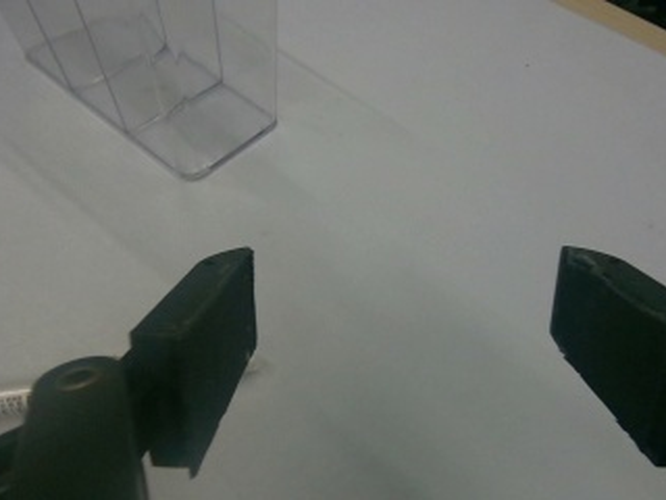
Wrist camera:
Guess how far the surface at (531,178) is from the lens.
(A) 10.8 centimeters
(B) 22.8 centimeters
(B) 22.8 centimeters

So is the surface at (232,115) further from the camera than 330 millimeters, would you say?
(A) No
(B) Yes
(A) No

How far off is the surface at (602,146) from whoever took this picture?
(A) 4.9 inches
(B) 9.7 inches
(B) 9.7 inches

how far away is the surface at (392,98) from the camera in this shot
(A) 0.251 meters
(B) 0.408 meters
(A) 0.251 meters

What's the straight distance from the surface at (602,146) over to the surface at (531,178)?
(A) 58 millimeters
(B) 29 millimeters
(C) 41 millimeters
(A) 58 millimeters

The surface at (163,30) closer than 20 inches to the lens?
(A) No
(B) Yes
(B) Yes

